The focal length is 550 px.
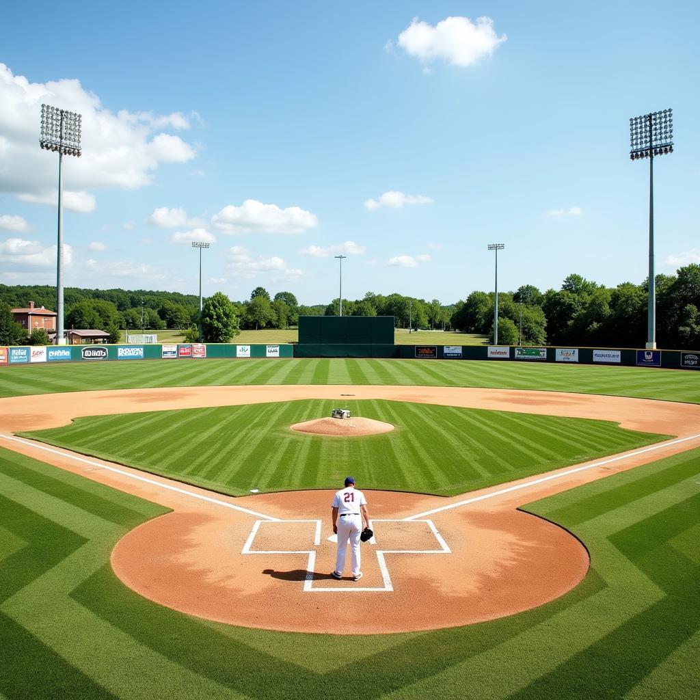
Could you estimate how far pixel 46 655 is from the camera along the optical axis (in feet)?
22.2

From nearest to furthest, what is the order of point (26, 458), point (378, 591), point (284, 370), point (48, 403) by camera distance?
point (378, 591) → point (26, 458) → point (48, 403) → point (284, 370)

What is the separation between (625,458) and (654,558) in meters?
8.88

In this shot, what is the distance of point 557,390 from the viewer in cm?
3662

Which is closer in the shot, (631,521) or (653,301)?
(631,521)

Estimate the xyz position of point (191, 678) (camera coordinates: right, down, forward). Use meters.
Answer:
(-1.82, 3.77, 6.34)

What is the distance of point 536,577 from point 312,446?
419 inches

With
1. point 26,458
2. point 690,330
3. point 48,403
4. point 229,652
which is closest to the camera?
point 229,652

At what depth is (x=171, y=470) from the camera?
16.1m

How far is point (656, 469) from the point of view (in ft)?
52.6

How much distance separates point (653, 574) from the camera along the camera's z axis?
29.7 feet

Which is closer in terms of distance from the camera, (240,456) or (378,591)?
(378,591)

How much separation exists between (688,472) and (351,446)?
10052mm

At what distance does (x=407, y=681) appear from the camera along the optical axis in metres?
6.29

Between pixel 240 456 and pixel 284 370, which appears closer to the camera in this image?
pixel 240 456

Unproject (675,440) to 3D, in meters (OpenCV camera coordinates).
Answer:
(12.22, 3.41, 20.75)

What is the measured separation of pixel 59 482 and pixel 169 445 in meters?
5.00

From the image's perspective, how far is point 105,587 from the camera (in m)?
8.66

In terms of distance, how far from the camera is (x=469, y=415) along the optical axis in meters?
25.7

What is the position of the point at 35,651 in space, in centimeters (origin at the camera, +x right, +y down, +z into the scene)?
(-391, 374, 686)

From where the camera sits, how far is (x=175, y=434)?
21.0 metres

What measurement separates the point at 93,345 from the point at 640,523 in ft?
176

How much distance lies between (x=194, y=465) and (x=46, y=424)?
10597mm
